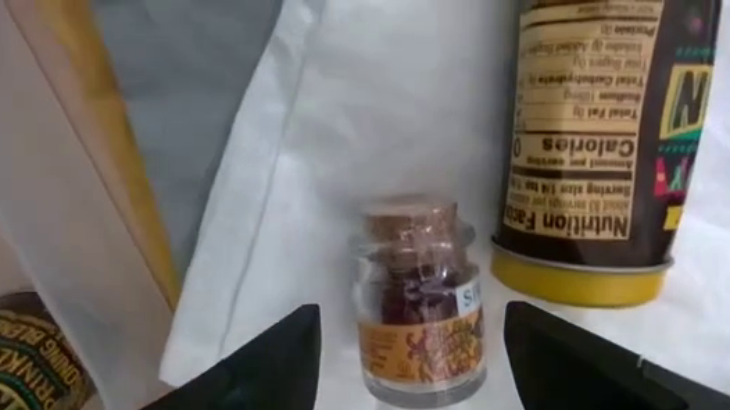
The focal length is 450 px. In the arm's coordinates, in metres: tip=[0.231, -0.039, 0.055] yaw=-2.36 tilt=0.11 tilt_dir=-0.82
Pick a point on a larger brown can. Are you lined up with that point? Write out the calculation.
Larger brown can: at (601, 153)
Going straight down, the gripper lands at: (404, 299)
Offset right in the picture ≈ 0.047 m
Offset up in the picture ≈ 0.040 m
Picture right, in the arm's axes = (cos(yaw), sin(yaw)) = (cos(-2.36), sin(-2.36)) = (-0.710, -0.704)
Picture up, in the arm's axes = (-sin(yaw), cos(yaw)) = (0.704, -0.710)
Move = offset right × picture right + offset up × picture up = 0.047 × (-0.710, -0.704) + 0.040 × (0.704, -0.710) = (-0.005, -0.061) m
Goal = tip + move = (0.231, -0.039) + (-0.005, -0.061) = (0.226, -0.100) m
Length of the move = √((-0.005)² + (-0.061)²) = 0.061 m
Lined up (within 0.02 m)? 0.061 ≥ 0.02, so no
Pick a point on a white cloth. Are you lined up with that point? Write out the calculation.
White cloth: at (382, 125)
Going straight down, the gripper lands at: (404, 299)
Offset right in the picture ≈ -0.006 m
Offset up in the picture ≈ 0.048 m
Picture right, in the arm's axes = (cos(yaw), sin(yaw)) = (cos(-2.36), sin(-2.36)) = (-0.710, -0.704)
Picture up, in the arm's axes = (-sin(yaw), cos(yaw)) = (0.704, -0.710)
Move = offset right × picture right + offset up × picture up = -0.006 × (-0.710, -0.704) + 0.048 × (0.704, -0.710) = (0.038, -0.030) m
Goal = tip + move = (0.231, -0.039) + (0.038, -0.030) = (0.269, -0.069) m
Length of the move = √(0.038² + (-0.030)²) = 0.048 m
Lined up (within 0.02 m)? 0.048 ≥ 0.02, so no
